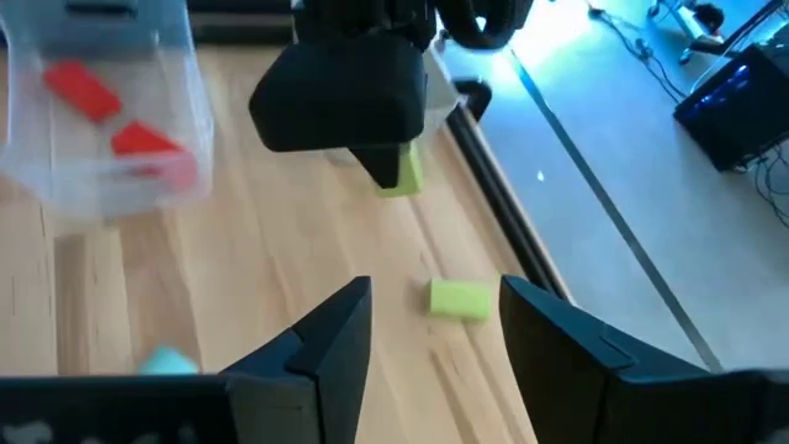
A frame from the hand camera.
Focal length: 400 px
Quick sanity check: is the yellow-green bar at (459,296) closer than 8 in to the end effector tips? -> No
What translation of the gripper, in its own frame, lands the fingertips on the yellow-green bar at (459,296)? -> Right by 1.7 in, down by 5.6 in, forward by 9.3 in
